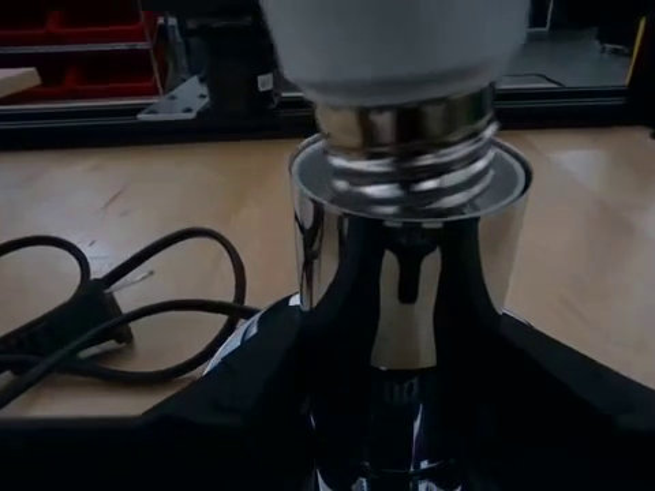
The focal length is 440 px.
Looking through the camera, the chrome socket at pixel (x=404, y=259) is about 7 cm away.
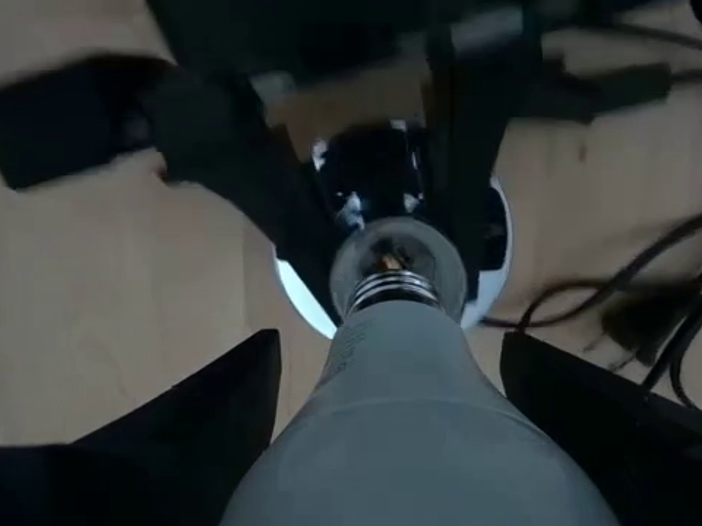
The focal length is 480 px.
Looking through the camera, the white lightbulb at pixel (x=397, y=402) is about 7 cm away.
